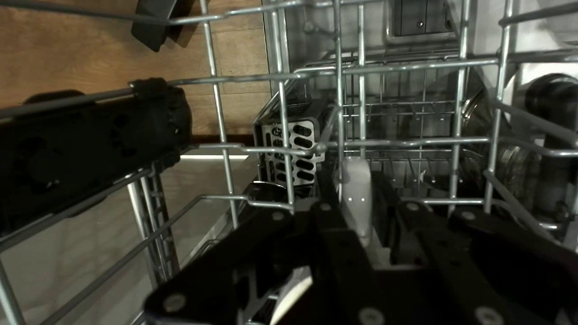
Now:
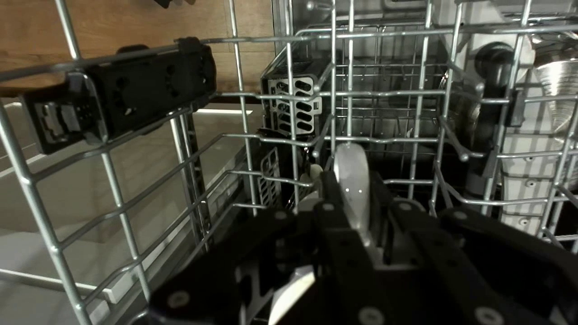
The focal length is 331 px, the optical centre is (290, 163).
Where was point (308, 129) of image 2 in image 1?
[309, 179]
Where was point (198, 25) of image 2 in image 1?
[191, 67]
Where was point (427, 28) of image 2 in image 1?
[460, 58]
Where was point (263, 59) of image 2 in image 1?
[260, 101]
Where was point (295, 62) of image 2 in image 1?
[291, 103]
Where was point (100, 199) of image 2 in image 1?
[62, 272]
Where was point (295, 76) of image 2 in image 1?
[293, 121]
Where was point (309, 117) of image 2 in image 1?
[310, 165]
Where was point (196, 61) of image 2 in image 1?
[163, 108]
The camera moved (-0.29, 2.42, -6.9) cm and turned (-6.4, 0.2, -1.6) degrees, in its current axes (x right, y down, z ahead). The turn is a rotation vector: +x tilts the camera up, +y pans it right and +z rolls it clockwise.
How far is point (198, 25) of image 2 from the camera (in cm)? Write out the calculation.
Match in image 1: (191, 67)
Lens distortion: small
Corrected for the turn = (191, 67) rotated by (6.4, -0.2, 1.6) degrees = (189, 22)
Parallax in x = 189 - 198 = -9 px, too small to triangulate
Depth ≈ 91.4 cm
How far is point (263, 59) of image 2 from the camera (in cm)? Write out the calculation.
Match in image 1: (260, 101)
Lens distortion: small
Corrected for the turn = (260, 101) rotated by (6.4, -0.2, 1.6) degrees = (260, 61)
Parallax in x = 260 - 263 = -3 px, too small to triangulate
Depth ≈ 91.4 cm
